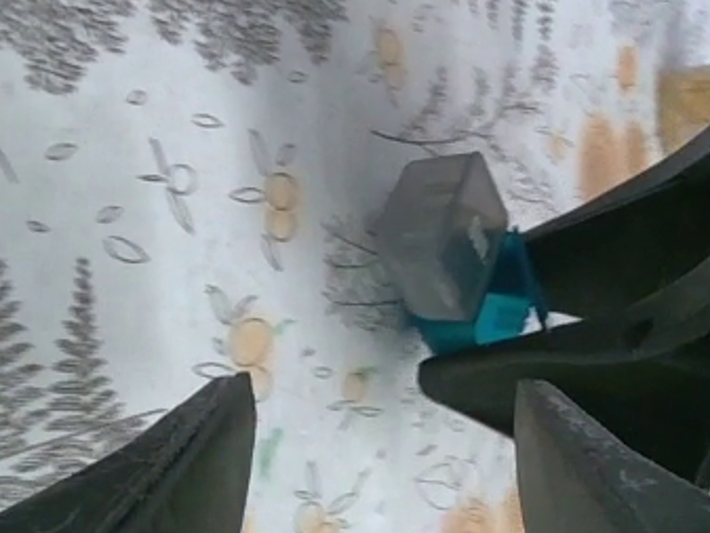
Find the distance between the surface at (74,114) and the camera. (Unit: inches)
6.8 in

the depth at the surface at (626,403), in inches?
8.1 in

Which one's further back, the surface at (264,93) or the surface at (668,36)?
the surface at (668,36)

Tell me the distance from the viewpoint to the surface at (28,194). (Unit: inches)
6.5 in

I'd like the distance from the camera to the surface at (45,28). (Unit: inches)
6.6 in

What's the camera depth reading for the surface at (422,262), in inches?
9.0 in

How far apart are the surface at (28,194) and the surface at (45,28) in real space, point to point, in inches?
1.2 in

